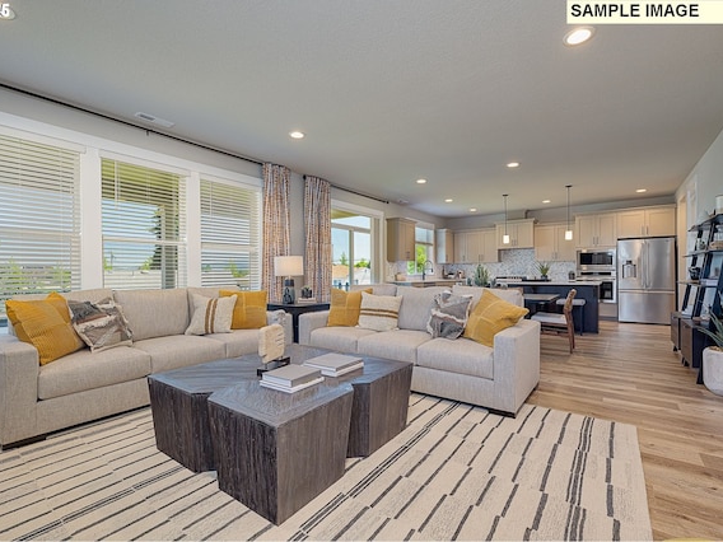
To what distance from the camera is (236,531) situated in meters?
1.57

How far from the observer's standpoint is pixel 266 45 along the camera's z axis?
244 centimetres

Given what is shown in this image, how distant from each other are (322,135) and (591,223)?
676cm

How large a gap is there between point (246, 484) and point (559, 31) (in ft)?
10.2

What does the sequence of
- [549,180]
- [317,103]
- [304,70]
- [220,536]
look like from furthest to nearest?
[549,180] > [317,103] > [304,70] > [220,536]

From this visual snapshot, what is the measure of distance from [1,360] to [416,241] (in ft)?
26.5

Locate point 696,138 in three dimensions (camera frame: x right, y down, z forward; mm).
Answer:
(3780, -1502, 4180)

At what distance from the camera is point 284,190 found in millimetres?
5320

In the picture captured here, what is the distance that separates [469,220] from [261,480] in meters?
9.49

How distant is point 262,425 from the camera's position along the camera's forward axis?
1593 millimetres

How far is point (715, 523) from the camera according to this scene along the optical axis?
1.62 meters

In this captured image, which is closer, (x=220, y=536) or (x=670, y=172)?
(x=220, y=536)

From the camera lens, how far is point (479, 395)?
2.87 m

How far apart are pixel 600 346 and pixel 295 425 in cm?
516

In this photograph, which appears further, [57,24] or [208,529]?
[57,24]

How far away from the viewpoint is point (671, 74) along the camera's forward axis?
9.23 ft

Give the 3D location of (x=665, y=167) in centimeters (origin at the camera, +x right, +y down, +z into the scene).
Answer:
(440, -151, 537)

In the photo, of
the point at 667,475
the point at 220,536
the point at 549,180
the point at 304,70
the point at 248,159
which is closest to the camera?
the point at 220,536

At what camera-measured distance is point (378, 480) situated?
1962 millimetres

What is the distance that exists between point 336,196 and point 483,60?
160 inches

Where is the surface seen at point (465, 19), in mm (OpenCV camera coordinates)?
(615, -1493, 2189)

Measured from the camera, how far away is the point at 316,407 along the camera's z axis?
1.74 meters
